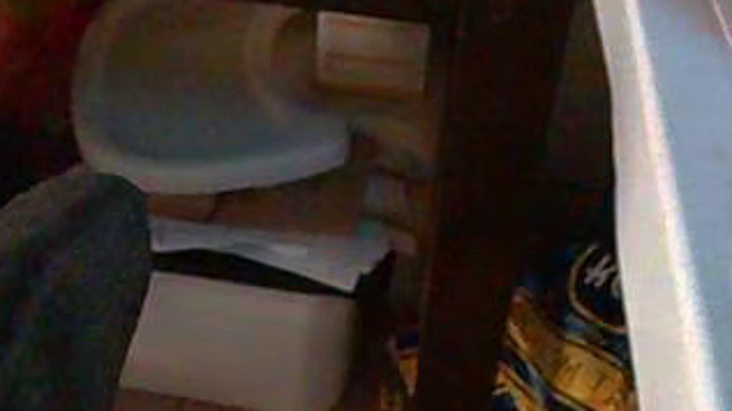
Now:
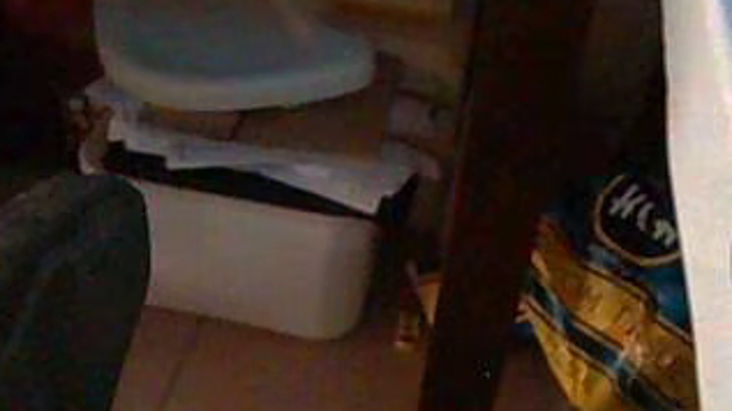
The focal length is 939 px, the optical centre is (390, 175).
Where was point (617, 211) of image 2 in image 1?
[592, 280]
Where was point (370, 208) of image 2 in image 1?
[348, 286]
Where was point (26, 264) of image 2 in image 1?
on the gripper
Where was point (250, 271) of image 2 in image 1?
[230, 351]
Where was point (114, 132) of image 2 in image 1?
hidden
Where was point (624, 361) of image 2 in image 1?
out of view
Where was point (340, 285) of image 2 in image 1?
[320, 362]
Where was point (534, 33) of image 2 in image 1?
[497, 117]
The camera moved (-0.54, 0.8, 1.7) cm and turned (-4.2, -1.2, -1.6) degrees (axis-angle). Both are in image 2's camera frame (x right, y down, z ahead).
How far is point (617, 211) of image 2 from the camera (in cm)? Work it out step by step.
Same point in image 1: (592, 280)
Lens distortion: small
Corrected for the turn = (592, 280) rotated by (4.2, 1.2, 1.6) degrees = (609, 217)
Disparity in x = 609 − 617 = -8 px, too small to triangulate
Estimated depth ≈ 90.0 cm
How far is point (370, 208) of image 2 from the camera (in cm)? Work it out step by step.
Same point in image 1: (348, 286)
Lens distortion: small
Corrected for the turn = (348, 286) rotated by (4.2, 1.2, 1.6) degrees = (366, 216)
Disparity in y = 216 − 208 = 8 px, too small to triangulate
Estimated depth ≈ 86.7 cm
